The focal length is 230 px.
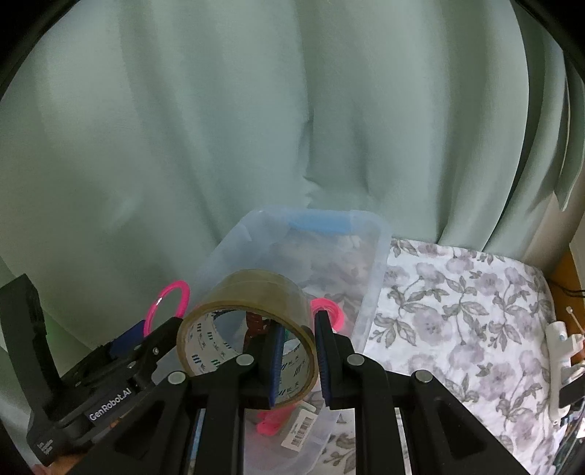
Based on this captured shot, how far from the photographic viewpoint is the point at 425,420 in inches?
1.84

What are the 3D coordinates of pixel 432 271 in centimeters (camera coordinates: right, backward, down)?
(24.4, -35.6, 2.9)

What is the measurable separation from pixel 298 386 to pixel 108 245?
300 mm

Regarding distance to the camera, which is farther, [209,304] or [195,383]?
[209,304]

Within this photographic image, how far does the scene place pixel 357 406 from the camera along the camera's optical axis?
63 millimetres

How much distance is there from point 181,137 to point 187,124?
0.071 ft

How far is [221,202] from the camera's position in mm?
367

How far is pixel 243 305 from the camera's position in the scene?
0.329ft

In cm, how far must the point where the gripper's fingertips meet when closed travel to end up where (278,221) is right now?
20.6

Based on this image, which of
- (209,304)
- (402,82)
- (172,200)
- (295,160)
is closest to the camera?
(209,304)

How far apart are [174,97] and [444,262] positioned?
1.778 feet

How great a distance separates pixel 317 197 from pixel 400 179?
163mm

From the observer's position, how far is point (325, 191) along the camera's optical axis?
404 millimetres

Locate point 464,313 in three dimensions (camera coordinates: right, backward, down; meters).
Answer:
(0.270, -0.282, 0.092)

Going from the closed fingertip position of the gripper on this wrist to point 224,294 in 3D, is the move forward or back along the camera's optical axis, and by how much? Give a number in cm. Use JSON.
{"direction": "back", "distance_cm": 2.3}

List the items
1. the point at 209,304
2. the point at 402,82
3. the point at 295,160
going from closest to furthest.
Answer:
the point at 209,304 < the point at 402,82 < the point at 295,160

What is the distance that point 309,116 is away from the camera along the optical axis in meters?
0.308

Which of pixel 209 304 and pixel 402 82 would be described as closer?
pixel 209 304

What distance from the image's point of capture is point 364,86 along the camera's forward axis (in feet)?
0.750

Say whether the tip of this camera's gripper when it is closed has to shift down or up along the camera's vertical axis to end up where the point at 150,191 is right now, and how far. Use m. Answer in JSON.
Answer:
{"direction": "up", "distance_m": 0.130}

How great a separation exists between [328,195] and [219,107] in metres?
0.247

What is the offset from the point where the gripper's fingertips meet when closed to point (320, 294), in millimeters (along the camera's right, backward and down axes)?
(39, -251, 29)

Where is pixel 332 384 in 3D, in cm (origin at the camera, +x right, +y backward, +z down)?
(1.2, -6.9, 4.5)

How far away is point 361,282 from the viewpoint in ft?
1.237

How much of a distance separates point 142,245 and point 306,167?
0.302 metres

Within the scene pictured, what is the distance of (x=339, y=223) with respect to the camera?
27.6 centimetres
